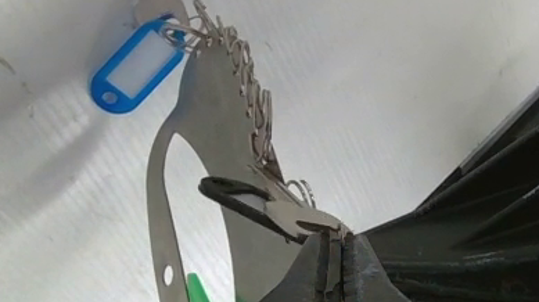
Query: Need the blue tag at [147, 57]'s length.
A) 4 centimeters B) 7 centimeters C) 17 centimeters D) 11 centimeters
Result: A) 4 centimeters
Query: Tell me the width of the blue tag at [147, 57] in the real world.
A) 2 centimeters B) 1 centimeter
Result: A) 2 centimeters
